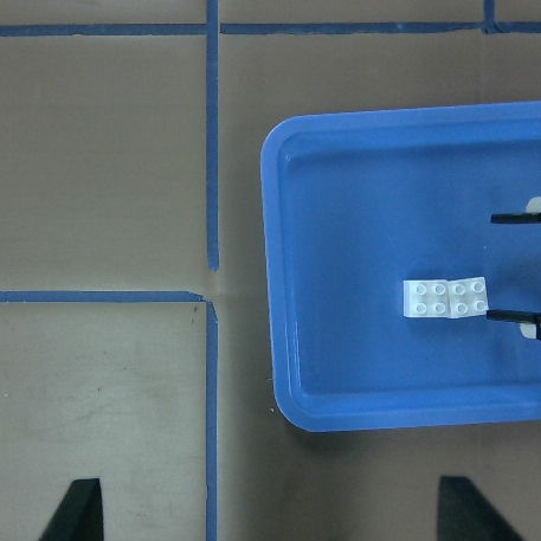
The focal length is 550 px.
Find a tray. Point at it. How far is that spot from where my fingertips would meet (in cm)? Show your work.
Where the fingertips would meet: at (272, 483), depth ≈ 16.0 cm
Tray: at (275, 296), depth ≈ 46.0 cm
Ahead = object depth - fingertip depth = 46.0 - 16.0 = 30.0 cm
Right of the fingertips ≈ 2.5 cm
Down from the fingertips ≈ -4.9 cm
Straight-line distance = √(ahead² + right² + down²) = √(30.0² + 2.5² + (-4.9)²) = 30.5 cm
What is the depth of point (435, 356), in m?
0.49
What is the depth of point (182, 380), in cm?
49.3
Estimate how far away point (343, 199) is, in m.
0.49
